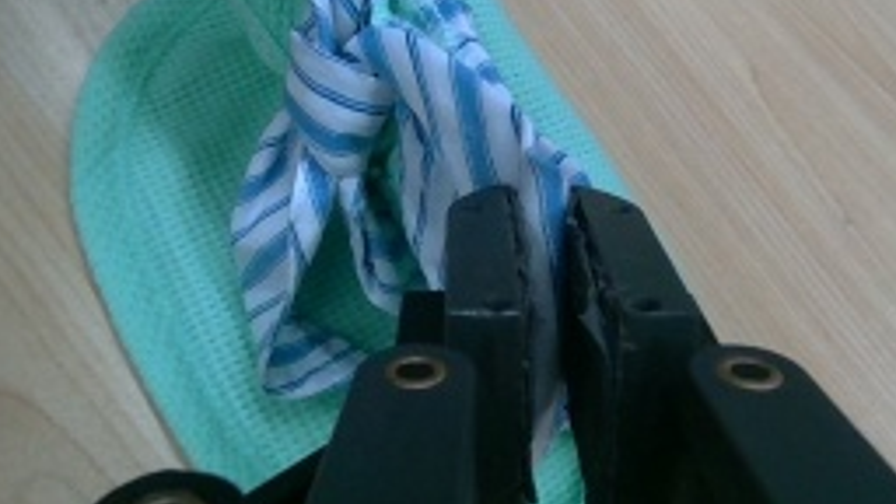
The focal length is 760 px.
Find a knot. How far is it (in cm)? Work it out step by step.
Pixel: (337, 96)
Edge pixels: (288, 90), (377, 131)
Apparent size = √((377 - 288)² + (131 - 90)²) = 98 px
True size ≈ 1.4 cm
Distance = focal length · true size / apparent size = 760 · 1.4 / 98 = 10.9 cm
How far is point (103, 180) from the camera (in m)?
0.175
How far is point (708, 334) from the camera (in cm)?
7.5
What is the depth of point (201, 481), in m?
0.061
